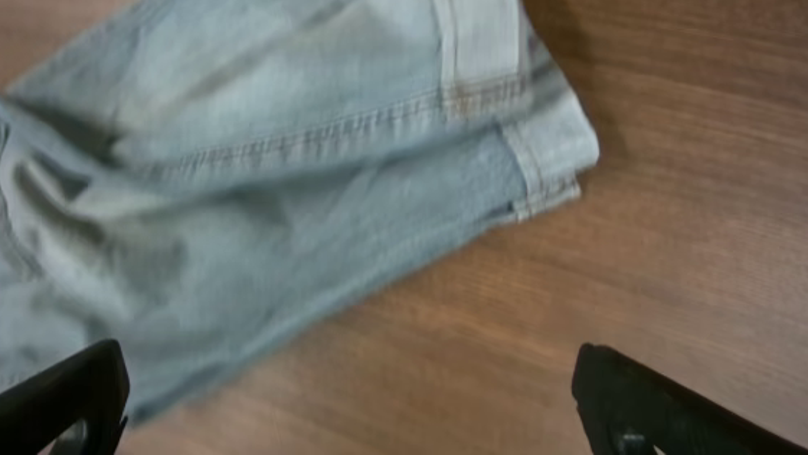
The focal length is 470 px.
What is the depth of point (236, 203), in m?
0.275
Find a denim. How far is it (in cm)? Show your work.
Pixel: (87, 176)
Edges: (122, 11), (291, 337)
Size in pixels = sqrt((291 - 122)^2 + (337 - 11)^2) = 367 px
Real size: about 22.6 cm
Depth = focal length * real size / size in pixels = 470 * 22.6 / 367 = 28.9 cm
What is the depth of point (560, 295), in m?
0.236
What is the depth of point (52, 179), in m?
0.294
